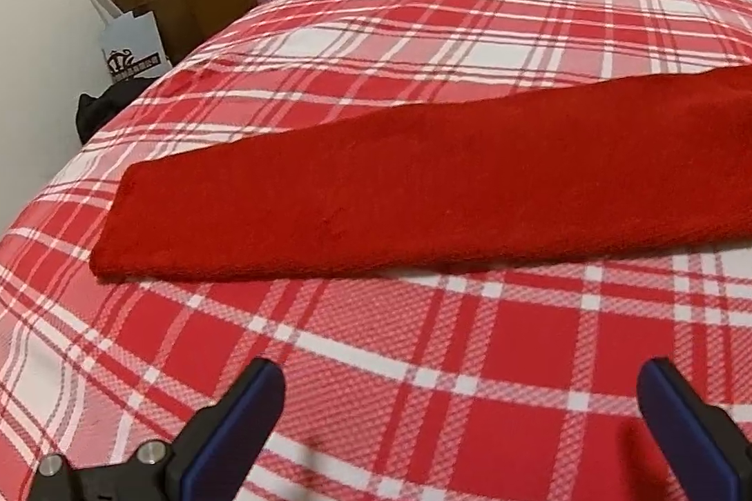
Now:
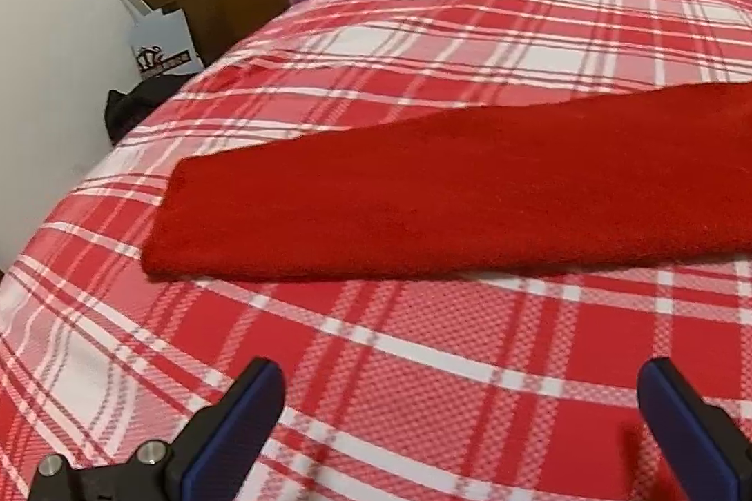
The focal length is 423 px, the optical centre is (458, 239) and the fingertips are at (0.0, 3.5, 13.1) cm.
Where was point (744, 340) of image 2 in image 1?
[678, 337]
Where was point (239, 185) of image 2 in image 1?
[182, 188]
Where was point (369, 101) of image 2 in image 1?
[311, 102]
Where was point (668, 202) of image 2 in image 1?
[602, 195]
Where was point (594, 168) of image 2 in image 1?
[526, 163]
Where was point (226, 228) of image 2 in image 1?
[168, 230]
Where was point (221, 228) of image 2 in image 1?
[163, 230]
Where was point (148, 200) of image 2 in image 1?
[101, 205]
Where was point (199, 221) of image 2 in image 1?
[144, 225]
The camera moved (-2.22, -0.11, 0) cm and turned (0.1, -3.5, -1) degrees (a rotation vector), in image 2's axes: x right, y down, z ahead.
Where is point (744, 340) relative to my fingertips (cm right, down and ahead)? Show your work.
In image 1: (678, 337)
Lens distortion: too large to triangulate
Depth: about 13.8 cm
Right of the camera: about 11.5 cm
Down from the camera: about 4.1 cm
From the fingertips = (right, down, depth) - fingertips = (11.5, 4.1, 13.8) - (0.0, 3.5, 13.1) = (11.5, 0.6, 0.7) cm
Between the fingers? no
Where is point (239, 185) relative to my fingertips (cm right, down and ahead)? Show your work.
In image 1: (182, 188)
Lens distortion: too large to triangulate
Depth: about 21.6 cm
Right of the camera: about -12.4 cm
Down from the camera: about -3.1 cm
From the fingertips = (right, down, depth) - fingertips = (-12.4, -3.1, 21.6) - (0.0, 3.5, 13.1) = (-12.4, -6.6, 8.5) cm
Between the fingers? no
